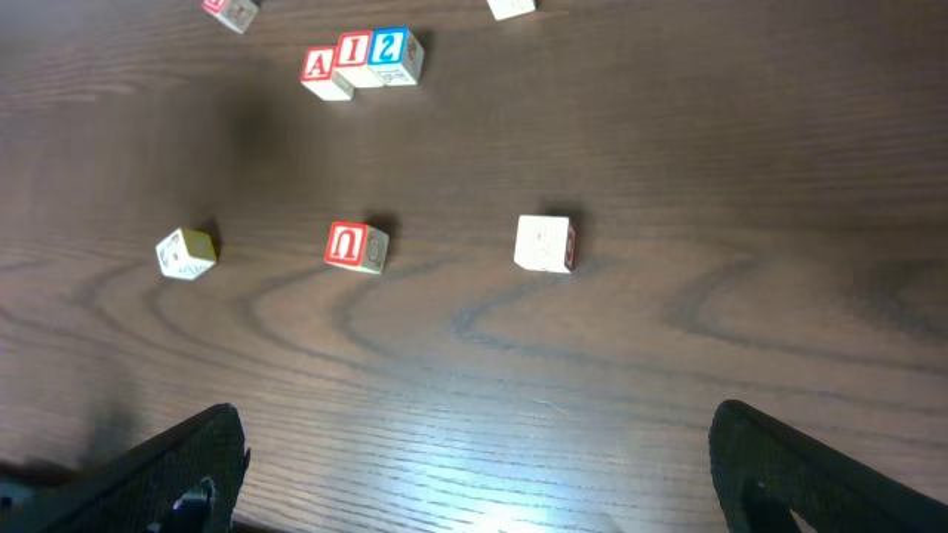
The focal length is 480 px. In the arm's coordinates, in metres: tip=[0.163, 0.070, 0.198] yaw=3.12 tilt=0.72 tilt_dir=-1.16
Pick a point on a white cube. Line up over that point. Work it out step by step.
White cube: pixel (544, 249)
Going straight down, the gripper lands at: (593, 392)
Gap right in the picture: about -0.021 m
Gap up in the picture: about 0.083 m
Picture right, in the arm's axes = (cos(yaw), sin(yaw)) = (cos(3.12), sin(3.12)) = (-1.000, 0.022)
Picture up, in the arm's axes = (-sin(yaw), cos(yaw)) = (-0.022, -1.000)
Move = gap right * picture right + gap up * picture up = -0.021 * (-1.000, 0.022) + 0.083 * (-0.022, -1.000) = (0.019, -0.083) m
New position = tip + move = (0.163, 0.070) + (0.019, -0.083) = (0.182, -0.013) m
Length of the move = sqrt(0.019^2 + (-0.083)^2) = 0.085 m
Lined up already (within 0.02 m)? 0.085 >= 0.02, so no
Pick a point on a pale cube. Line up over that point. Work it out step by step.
Pale cube: pixel (396, 57)
Going straight down, the gripper lands at: (593, 392)
Gap right in the picture: about -0.123 m
Gap up in the picture: about 0.234 m
Picture right, in the arm's axes = (cos(yaw), sin(yaw)) = (cos(3.12), sin(3.12)) = (-1.000, 0.022)
Picture up, in the arm's axes = (-sin(yaw), cos(yaw)) = (-0.022, -1.000)
Move = gap right * picture right + gap up * picture up = -0.123 * (-1.000, 0.022) + 0.234 * (-0.022, -1.000) = (0.118, -0.237) m
New position = tip + move = (0.163, 0.070) + (0.118, -0.237) = (0.281, -0.167) m
Length of the move = sqrt(0.118^2 + (-0.237)^2) = 0.265 m
Lined up already (within 0.02 m)? 0.265 >= 0.02, so no
